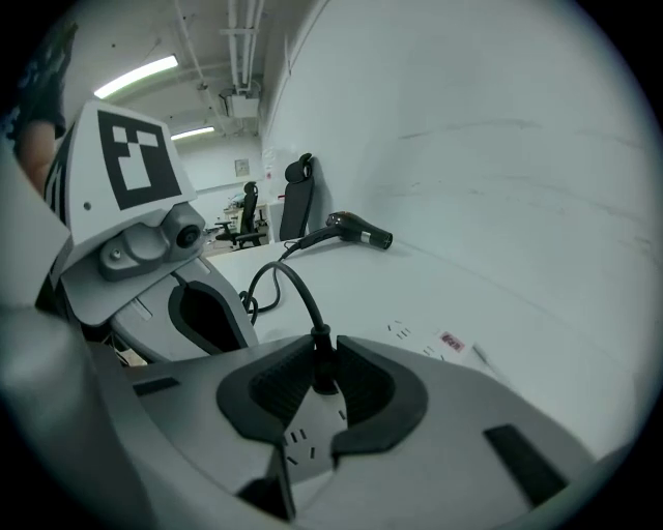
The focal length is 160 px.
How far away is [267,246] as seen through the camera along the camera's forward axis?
1.641 ft

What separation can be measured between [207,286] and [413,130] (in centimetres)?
52.6

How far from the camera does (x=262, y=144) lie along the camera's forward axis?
3.845 meters

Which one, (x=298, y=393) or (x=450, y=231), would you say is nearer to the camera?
(x=298, y=393)

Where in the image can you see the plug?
[323,374]

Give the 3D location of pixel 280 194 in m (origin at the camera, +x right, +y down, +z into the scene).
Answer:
(-0.468, -0.636, 1.350)

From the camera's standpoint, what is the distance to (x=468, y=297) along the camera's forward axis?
215 mm

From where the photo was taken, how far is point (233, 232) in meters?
2.134

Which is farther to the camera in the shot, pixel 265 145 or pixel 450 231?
pixel 265 145

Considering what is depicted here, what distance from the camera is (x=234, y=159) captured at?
403.6 centimetres

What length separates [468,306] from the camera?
0.196m

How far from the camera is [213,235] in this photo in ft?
12.503

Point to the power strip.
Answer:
(310, 440)

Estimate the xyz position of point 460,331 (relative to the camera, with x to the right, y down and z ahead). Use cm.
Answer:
(14.4, 7.7, 13.5)

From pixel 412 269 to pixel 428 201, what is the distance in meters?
0.190

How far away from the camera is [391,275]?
30.1 cm

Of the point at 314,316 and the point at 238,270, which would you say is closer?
the point at 314,316

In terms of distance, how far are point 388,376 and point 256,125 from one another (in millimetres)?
6100

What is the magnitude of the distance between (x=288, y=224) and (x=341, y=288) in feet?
3.121
